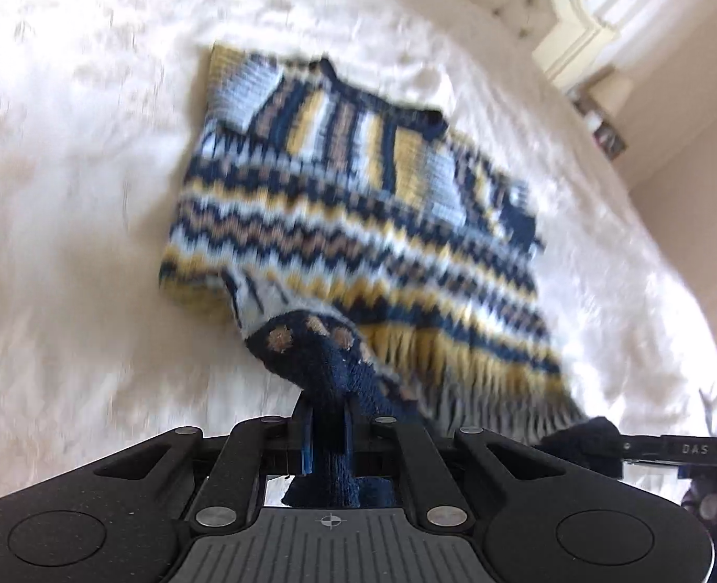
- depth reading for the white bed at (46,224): 18cm
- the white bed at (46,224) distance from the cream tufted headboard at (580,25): 207cm
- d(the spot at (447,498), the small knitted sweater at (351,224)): 26cm
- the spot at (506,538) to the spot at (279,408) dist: 17cm
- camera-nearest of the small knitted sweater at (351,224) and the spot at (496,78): The small knitted sweater at (351,224)
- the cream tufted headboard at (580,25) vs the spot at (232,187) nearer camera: The spot at (232,187)
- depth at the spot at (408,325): 28cm
